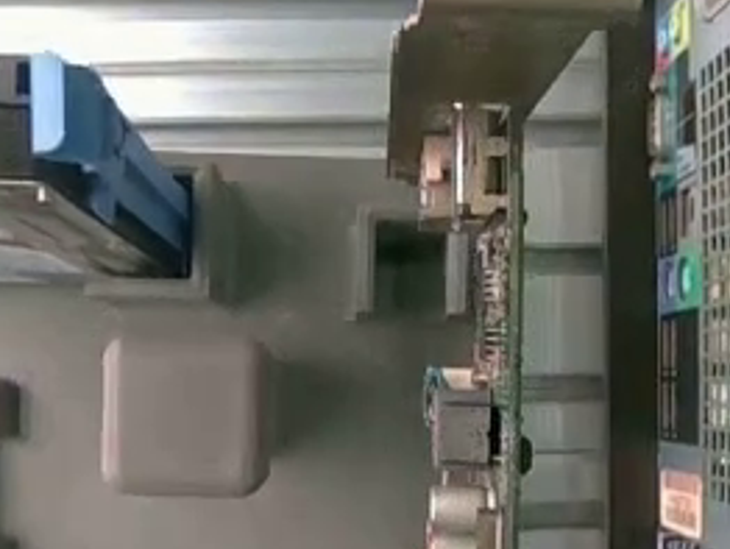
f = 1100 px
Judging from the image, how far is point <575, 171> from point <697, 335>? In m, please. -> 0.080
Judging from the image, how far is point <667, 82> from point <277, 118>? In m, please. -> 0.117
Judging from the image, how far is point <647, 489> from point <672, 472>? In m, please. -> 0.017
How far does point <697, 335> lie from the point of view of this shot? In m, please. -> 0.285
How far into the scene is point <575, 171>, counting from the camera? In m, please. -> 0.346
